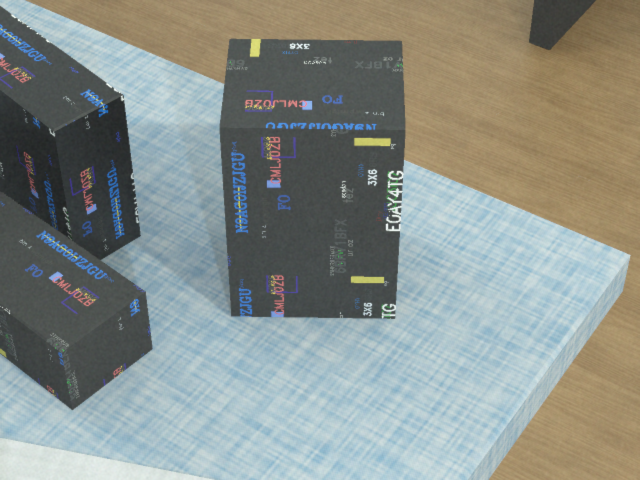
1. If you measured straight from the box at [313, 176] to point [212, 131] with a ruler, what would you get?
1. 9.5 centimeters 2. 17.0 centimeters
2
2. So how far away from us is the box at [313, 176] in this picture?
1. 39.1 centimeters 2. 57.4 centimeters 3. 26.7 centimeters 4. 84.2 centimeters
2
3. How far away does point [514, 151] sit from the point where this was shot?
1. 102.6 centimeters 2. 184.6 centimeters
2
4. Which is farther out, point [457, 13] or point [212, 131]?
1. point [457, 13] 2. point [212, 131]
1
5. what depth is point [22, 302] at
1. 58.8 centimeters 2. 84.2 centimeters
1
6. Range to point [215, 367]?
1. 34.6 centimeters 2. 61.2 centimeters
2
